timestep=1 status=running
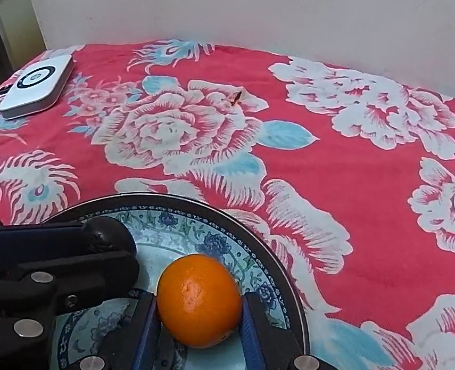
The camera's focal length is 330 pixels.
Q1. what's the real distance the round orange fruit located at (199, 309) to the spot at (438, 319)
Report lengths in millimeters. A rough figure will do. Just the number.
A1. 114

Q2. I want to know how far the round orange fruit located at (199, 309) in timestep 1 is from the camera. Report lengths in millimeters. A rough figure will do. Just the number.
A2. 99

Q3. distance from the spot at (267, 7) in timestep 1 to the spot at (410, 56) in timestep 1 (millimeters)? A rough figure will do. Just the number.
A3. 139

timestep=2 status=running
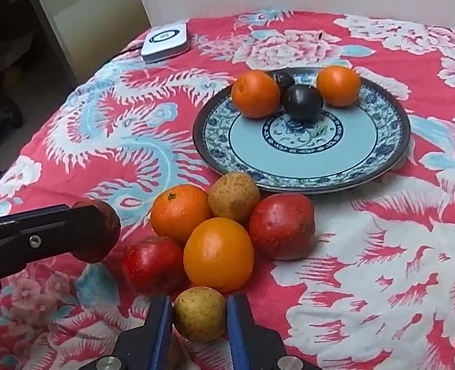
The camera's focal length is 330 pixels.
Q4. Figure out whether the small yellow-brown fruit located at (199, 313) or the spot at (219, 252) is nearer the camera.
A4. small yellow-brown fruit located at (199, 313)

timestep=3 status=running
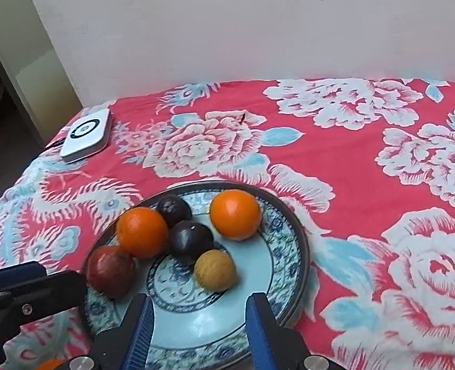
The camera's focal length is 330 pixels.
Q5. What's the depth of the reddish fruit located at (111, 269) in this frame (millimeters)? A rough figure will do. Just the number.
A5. 177

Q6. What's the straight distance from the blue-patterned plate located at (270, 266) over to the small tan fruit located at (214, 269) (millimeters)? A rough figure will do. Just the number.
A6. 36

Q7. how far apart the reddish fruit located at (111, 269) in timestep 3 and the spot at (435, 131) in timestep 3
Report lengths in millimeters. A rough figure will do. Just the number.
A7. 293

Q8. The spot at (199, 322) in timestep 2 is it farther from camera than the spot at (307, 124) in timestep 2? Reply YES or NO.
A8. NO

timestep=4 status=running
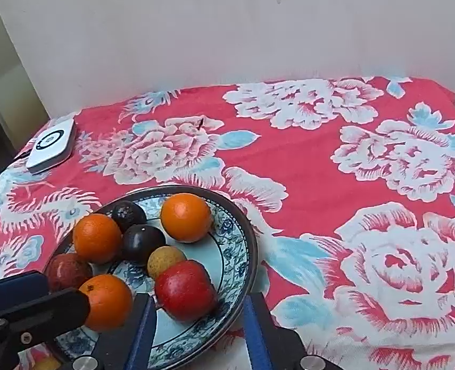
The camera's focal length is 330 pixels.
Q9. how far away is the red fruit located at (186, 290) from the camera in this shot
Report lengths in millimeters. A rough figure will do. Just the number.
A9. 151

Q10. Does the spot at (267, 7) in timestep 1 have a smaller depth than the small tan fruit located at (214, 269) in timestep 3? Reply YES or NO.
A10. NO

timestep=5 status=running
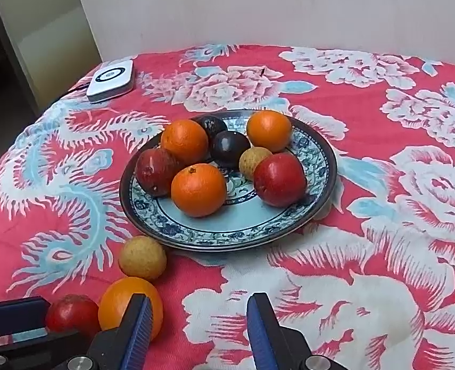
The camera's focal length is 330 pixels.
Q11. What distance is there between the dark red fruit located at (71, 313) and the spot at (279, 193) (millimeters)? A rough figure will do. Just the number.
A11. 128

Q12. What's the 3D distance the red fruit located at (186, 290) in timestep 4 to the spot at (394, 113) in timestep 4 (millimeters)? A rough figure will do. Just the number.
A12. 264

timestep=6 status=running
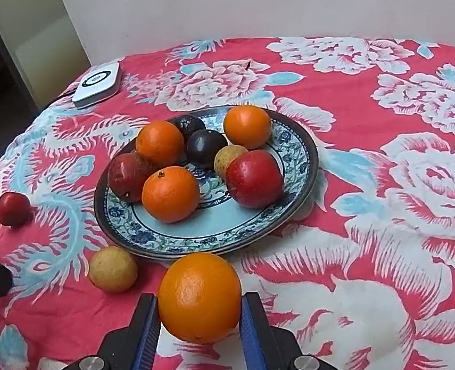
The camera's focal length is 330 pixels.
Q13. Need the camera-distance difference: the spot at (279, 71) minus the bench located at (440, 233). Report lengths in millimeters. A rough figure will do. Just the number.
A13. 177

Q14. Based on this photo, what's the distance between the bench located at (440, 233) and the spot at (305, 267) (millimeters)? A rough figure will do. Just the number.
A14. 82

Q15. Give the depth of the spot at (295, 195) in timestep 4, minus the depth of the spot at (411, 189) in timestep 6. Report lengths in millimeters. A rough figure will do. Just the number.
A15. 51

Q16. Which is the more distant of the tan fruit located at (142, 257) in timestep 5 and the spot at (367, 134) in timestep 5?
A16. spot at (367, 134) in timestep 5

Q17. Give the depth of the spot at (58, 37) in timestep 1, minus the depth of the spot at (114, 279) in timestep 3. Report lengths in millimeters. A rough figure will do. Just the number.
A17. 163

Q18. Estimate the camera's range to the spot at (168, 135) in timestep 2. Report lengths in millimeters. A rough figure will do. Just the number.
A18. 254

